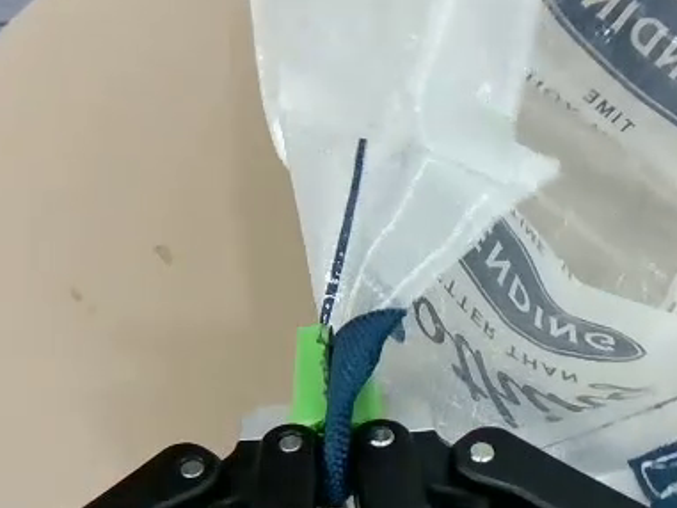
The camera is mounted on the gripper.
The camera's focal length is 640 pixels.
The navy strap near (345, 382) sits 5.0 inches from the camera.
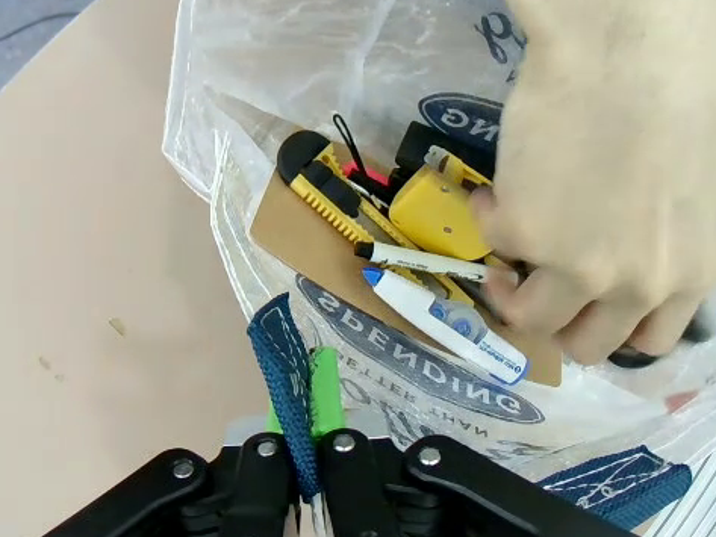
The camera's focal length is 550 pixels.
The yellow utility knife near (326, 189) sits 8.5 inches from the camera.
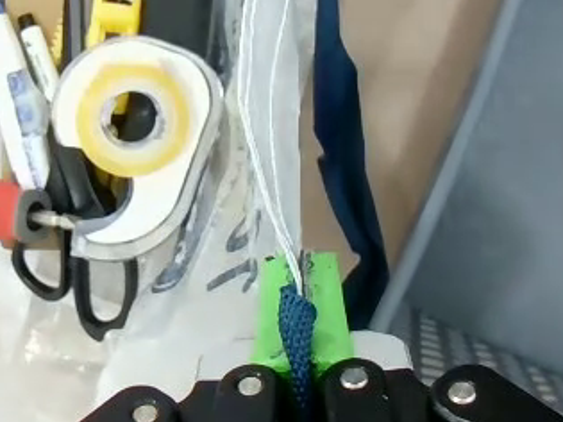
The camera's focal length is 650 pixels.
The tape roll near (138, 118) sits 8.5 inches from the camera.
